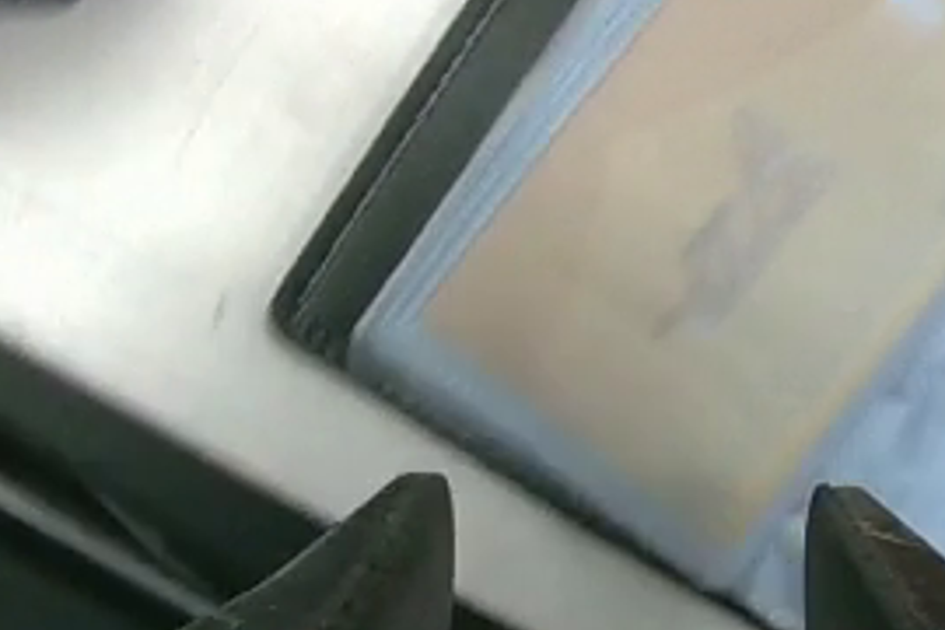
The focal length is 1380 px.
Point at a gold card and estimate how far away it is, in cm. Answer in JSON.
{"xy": [845, 92], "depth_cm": 19.0}
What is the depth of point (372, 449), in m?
0.194
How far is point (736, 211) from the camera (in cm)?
19.0
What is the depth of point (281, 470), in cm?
19.3
